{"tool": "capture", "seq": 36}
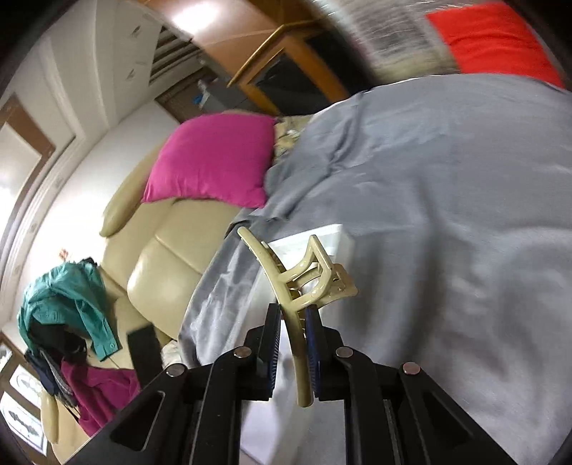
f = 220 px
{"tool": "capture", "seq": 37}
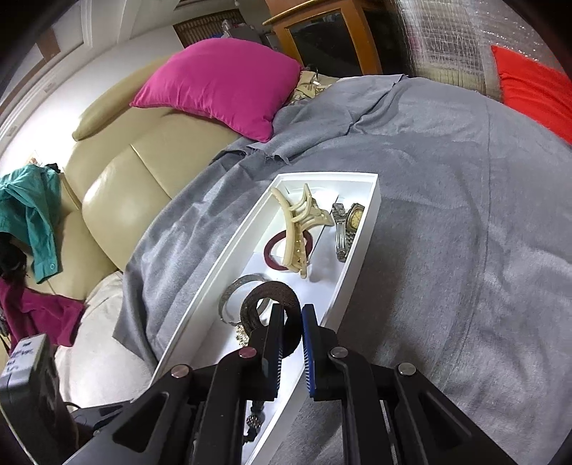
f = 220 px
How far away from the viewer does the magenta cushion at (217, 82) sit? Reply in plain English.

The distance from the camera to the magenta cushion at (217, 82) is 14.2 inches.

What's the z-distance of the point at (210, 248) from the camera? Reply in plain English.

Looking through the camera, the point at (210, 248) is about 12.4 inches away.

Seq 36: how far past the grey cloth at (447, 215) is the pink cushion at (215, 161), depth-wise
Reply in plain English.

Depth-wise, the pink cushion at (215, 161) exceeds the grey cloth at (447, 215) by 12.2 inches.

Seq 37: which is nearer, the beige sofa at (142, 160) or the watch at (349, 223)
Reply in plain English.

Between the beige sofa at (142, 160) and the watch at (349, 223), the lens is nearest to the watch.

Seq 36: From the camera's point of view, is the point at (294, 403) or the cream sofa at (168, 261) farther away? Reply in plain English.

Between the cream sofa at (168, 261) and the point at (294, 403), the object deeper in the scene is the cream sofa at (168, 261).

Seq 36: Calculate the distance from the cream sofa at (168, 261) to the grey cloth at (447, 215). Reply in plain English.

The cream sofa at (168, 261) and the grey cloth at (447, 215) are 25.3 inches apart.

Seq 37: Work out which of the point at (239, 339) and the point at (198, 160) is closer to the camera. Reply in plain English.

Of the two, the point at (239, 339) and the point at (198, 160), the one nearest the camera is the point at (239, 339).

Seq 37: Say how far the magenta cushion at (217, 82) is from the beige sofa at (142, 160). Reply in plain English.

The distance separating the magenta cushion at (217, 82) and the beige sofa at (142, 160) is roughly 9.9 inches.

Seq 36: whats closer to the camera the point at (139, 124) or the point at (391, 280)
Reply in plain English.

Checking the point at (139, 124) against the point at (391, 280), the one with less depth is the point at (391, 280).

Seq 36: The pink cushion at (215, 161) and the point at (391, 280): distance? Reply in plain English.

The distance from the pink cushion at (215, 161) to the point at (391, 280) is 20.2 inches.

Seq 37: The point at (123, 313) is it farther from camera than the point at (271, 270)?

yes

